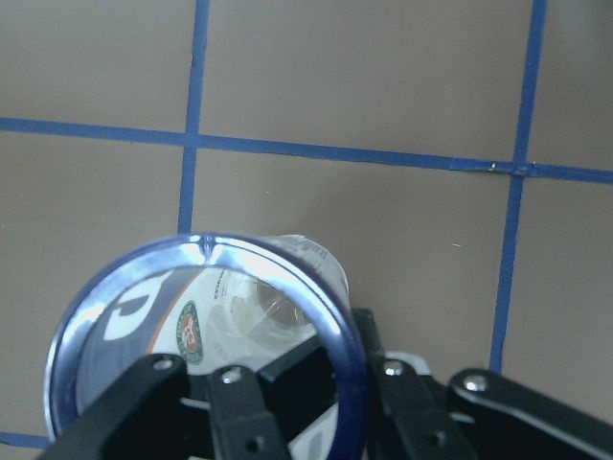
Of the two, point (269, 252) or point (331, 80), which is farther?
point (331, 80)

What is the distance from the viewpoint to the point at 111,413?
0.092 meters

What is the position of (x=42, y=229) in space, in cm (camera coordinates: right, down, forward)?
(-20.4, 0.1, 33.5)

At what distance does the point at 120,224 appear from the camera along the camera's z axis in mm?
334

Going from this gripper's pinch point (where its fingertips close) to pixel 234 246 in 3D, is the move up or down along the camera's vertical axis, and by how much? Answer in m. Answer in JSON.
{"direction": "up", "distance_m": 0.033}

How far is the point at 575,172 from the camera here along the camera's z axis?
33.0 centimetres

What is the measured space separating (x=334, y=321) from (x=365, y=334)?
1.8 centimetres

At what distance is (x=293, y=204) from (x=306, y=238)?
0.027m

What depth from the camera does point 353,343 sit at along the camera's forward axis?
12.5 centimetres

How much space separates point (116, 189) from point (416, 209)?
223 mm

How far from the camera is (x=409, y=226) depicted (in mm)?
333

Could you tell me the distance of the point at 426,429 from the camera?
0.083 m

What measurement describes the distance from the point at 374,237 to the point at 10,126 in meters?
0.284

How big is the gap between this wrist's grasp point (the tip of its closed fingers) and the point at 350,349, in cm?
3.5

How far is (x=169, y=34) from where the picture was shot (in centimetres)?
33.0

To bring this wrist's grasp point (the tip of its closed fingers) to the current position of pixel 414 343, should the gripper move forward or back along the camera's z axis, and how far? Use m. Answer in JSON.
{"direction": "forward", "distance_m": 0.176}

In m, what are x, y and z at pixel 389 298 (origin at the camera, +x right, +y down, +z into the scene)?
(0.056, 0.052, 0.334)

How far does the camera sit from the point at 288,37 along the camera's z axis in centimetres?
32.9

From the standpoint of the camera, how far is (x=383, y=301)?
0.334 metres

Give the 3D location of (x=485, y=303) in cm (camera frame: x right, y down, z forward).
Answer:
(12.7, 5.6, 33.4)

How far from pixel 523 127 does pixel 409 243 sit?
0.119m

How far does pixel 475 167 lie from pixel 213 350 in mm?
237

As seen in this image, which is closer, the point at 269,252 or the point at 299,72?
the point at 269,252

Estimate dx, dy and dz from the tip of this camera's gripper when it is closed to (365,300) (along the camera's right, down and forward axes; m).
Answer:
(0.027, 0.015, 0.175)
